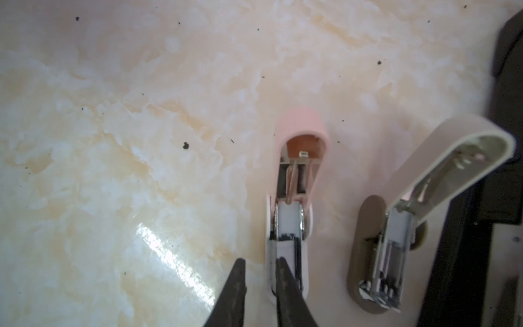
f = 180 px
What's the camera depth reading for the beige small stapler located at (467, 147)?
~7.7 cm
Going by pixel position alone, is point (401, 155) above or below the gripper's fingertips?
Above
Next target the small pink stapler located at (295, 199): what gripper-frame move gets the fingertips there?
Right: 2.2 cm, up: 2.2 cm, forward: 2.5 cm
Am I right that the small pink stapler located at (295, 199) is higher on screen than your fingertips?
Yes
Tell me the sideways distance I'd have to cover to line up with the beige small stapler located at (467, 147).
Right: 8.9 cm
